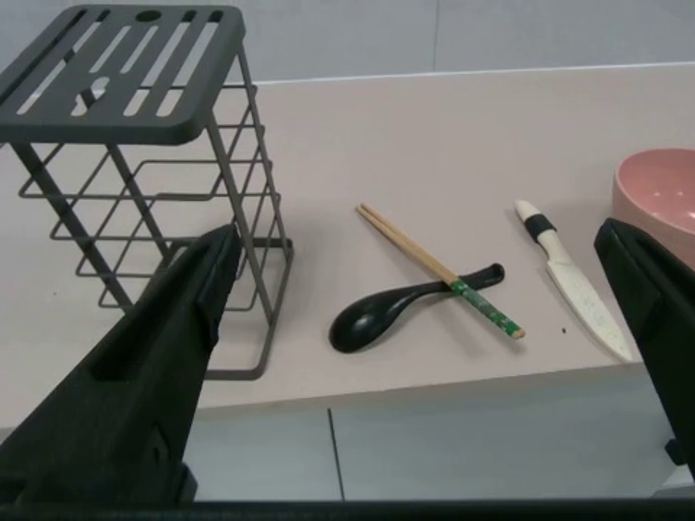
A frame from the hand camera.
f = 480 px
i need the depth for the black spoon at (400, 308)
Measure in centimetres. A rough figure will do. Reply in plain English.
In camera coordinates, the black spoon at (400, 308) has a depth of 36 cm.

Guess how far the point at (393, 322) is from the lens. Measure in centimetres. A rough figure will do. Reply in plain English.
Relative to the camera, the point at (393, 322) sits at a depth of 36 cm.

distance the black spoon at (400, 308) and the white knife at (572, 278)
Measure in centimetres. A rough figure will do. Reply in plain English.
The direct distance between the black spoon at (400, 308) and the white knife at (572, 278) works out to 16 cm.

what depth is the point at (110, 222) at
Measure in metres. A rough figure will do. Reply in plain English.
The distance between the lens and the point at (110, 222) is 0.50 m.

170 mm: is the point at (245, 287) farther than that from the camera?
yes

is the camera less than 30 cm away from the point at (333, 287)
no

